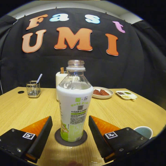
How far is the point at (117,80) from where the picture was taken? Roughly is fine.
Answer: 75cm
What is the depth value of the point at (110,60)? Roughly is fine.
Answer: 67cm
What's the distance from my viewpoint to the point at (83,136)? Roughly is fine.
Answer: 15cm
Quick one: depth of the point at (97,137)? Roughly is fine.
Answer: 8cm
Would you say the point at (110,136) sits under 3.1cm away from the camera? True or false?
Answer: false
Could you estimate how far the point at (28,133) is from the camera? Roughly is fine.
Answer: 5cm
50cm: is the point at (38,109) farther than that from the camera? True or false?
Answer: false
